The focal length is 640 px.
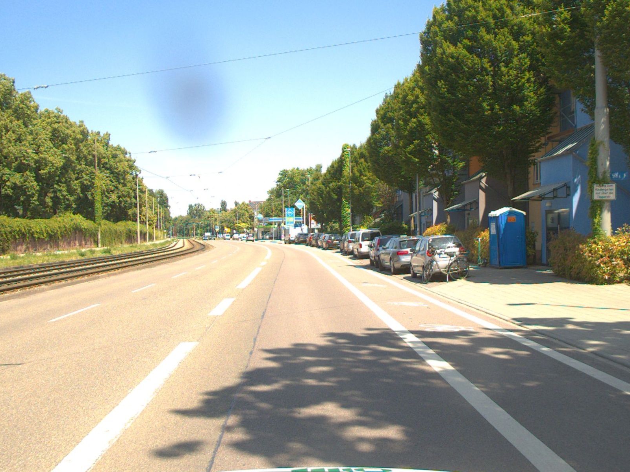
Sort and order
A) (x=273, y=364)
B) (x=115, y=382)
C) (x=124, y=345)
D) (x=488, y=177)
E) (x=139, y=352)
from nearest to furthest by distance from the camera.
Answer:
1. (x=115, y=382)
2. (x=273, y=364)
3. (x=139, y=352)
4. (x=124, y=345)
5. (x=488, y=177)

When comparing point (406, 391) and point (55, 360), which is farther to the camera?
point (55, 360)

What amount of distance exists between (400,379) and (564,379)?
5.95 ft

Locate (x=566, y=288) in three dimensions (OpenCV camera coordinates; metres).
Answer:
(6.64, 1.33, 16.86)

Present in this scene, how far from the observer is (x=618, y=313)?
1219 centimetres

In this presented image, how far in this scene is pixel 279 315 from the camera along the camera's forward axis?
11808 millimetres

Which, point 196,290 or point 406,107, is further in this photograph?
point 406,107

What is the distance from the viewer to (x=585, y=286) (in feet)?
55.6

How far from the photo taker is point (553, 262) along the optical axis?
2400 centimetres

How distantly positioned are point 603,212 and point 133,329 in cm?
1750

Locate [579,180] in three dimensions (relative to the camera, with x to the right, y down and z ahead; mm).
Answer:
(9142, -1836, 22098)

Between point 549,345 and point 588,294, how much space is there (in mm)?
7362

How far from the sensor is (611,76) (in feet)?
59.1

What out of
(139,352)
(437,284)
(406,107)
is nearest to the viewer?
(139,352)

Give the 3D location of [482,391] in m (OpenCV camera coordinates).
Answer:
(1.66, 1.47, 6.33)

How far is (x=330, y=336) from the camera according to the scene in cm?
955

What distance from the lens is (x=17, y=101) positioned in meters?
60.2

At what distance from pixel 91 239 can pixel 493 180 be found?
53.4 meters

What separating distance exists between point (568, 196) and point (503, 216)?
9.13 ft

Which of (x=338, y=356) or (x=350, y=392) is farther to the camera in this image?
(x=338, y=356)

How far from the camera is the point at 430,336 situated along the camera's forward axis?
32.2 feet

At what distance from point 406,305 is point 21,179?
5130cm

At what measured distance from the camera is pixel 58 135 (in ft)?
232
